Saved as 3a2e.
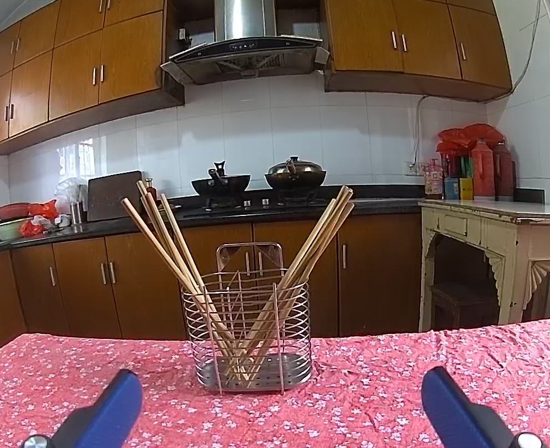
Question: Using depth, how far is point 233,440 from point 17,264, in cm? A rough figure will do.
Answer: 199 cm.

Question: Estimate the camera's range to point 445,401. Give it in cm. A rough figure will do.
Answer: 8 cm.

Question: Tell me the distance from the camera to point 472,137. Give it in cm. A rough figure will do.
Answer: 174 cm.

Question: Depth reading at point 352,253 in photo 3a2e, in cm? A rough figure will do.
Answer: 150 cm.

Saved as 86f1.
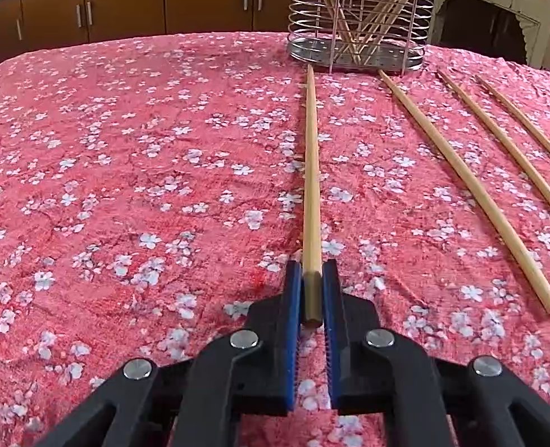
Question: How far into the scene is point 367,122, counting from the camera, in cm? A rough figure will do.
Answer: 23 cm.

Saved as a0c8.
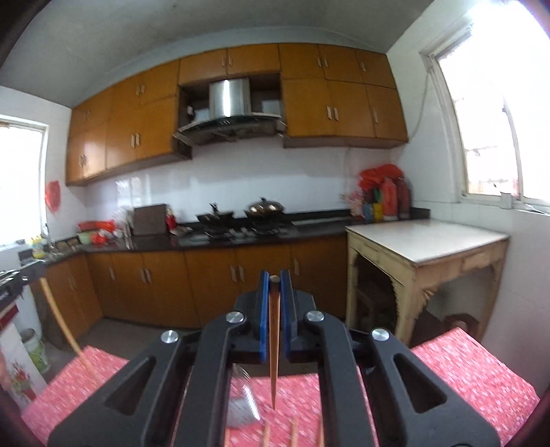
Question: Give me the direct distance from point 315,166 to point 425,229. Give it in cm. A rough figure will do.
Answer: 116 cm.

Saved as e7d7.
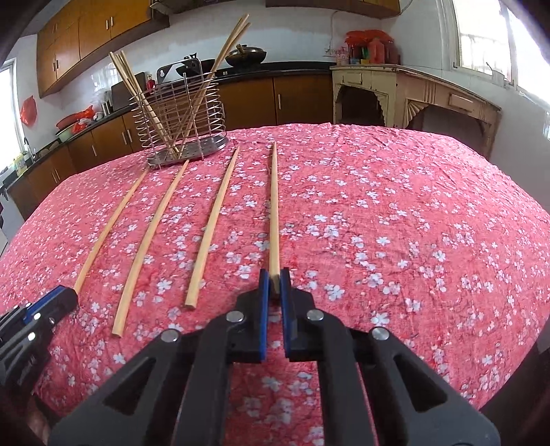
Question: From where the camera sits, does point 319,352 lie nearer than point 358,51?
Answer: Yes.

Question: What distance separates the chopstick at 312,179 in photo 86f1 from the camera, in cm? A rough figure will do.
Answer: 17 cm.

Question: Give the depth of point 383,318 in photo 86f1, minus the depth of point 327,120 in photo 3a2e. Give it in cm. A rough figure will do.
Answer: -187 cm.

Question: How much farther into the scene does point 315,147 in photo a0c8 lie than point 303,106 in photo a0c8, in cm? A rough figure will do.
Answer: 38 cm.

